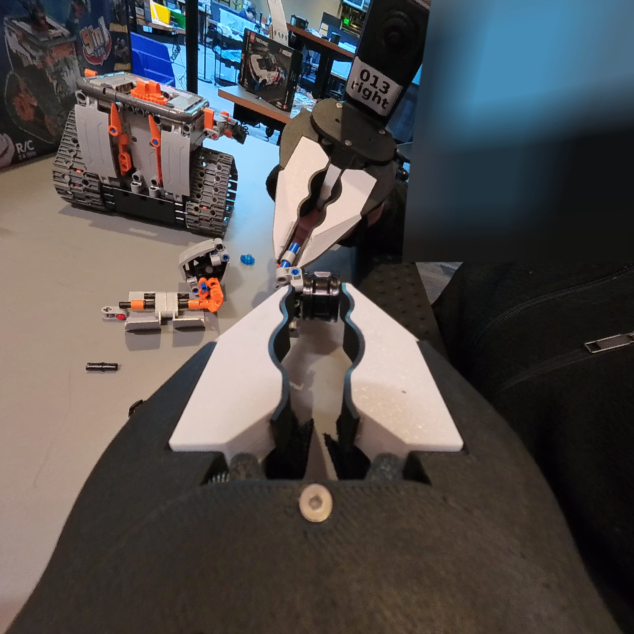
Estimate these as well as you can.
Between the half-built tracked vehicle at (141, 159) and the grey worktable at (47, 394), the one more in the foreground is the grey worktable.
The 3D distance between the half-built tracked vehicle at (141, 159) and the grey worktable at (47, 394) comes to 22 centimeters.
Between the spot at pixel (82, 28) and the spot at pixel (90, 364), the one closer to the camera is the spot at pixel (90, 364).
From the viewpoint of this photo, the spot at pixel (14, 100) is 28 centimeters away.
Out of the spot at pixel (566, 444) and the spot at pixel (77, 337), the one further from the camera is the spot at pixel (77, 337).
